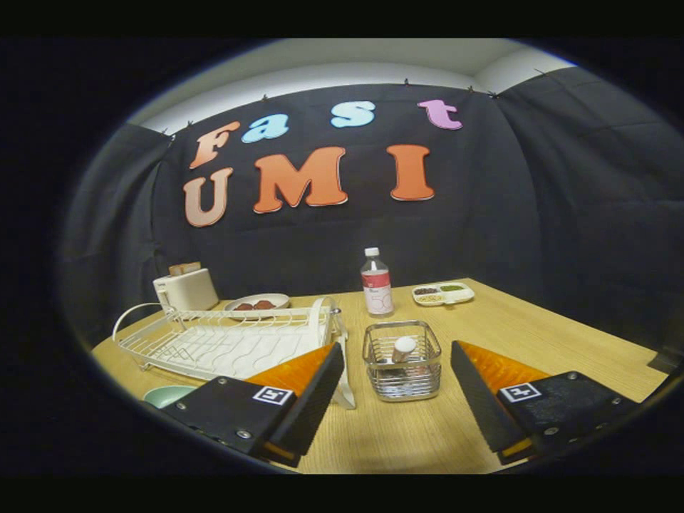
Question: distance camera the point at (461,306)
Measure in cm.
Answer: About 47.6 cm.

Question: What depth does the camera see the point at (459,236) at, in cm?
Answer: It's 74.7 cm away.

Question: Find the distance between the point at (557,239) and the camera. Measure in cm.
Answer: Its depth is about 60.7 cm.

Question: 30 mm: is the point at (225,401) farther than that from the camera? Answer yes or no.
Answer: Yes

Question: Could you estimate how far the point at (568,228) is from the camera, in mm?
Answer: About 553 mm.

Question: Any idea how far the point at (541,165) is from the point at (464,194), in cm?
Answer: It's about 40.2 cm.

